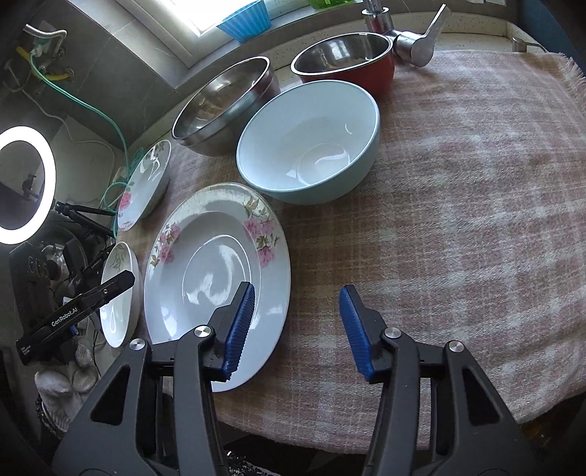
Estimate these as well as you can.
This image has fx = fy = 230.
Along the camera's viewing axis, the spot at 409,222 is 15.4 centimetres out.
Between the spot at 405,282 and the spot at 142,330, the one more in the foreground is the spot at 405,282.
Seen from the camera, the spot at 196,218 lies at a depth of 23.4 centimetres.
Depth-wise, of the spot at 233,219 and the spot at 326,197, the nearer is the spot at 326,197.
